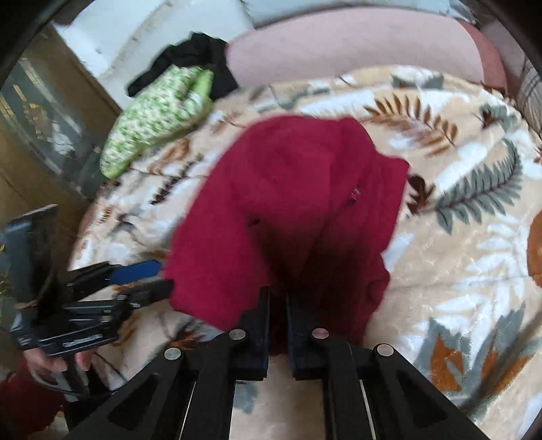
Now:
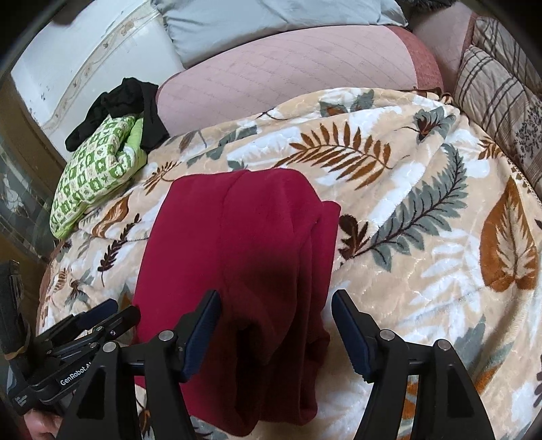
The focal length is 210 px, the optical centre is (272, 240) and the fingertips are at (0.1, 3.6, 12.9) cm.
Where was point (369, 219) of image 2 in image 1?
[436, 182]
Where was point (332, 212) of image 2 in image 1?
[401, 169]
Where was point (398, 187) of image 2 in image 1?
[464, 160]
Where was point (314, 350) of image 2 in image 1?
[371, 291]
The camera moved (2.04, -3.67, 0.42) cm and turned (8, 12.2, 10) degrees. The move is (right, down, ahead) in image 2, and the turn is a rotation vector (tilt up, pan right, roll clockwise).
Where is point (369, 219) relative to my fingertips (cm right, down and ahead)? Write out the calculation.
Match in image 1: (436, 182)
Lens distortion: too large to triangulate
Depth ≈ 18.7 cm
Right of the camera ≈ 9.3 cm
Down from the camera ≈ -2.0 cm
Offset = (right, down, depth) - fingertips = (9.3, -2.0, 18.7) - (0.1, 3.6, 12.9) = (9.2, -5.6, 5.8) cm
Is that point where the fingertips would close? no
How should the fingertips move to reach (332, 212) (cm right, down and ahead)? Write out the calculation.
Match in image 1: (401, 169)
Lens distortion: too large to triangulate
Depth ≈ 19.2 cm
Right of the camera ≈ 5.7 cm
Down from the camera ≈ -2.6 cm
Offset = (right, down, depth) - fingertips = (5.7, -2.6, 19.2) - (0.1, 3.6, 12.9) = (5.6, -6.2, 6.3) cm
Is that point where the fingertips would close? no
